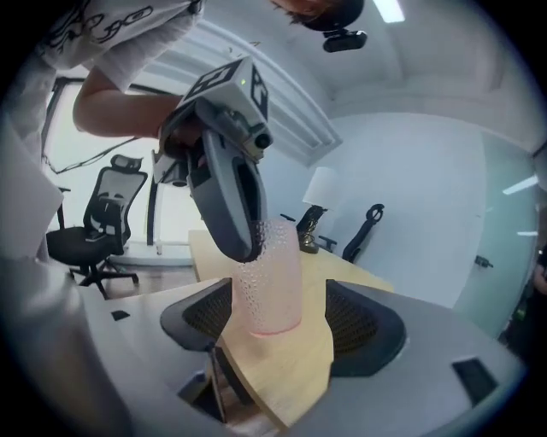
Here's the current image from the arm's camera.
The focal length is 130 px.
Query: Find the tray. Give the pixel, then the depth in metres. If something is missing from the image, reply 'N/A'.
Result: N/A
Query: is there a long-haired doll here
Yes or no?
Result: No
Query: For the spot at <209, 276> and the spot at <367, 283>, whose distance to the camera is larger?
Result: The spot at <367, 283>
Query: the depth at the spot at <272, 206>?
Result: 1.78 m
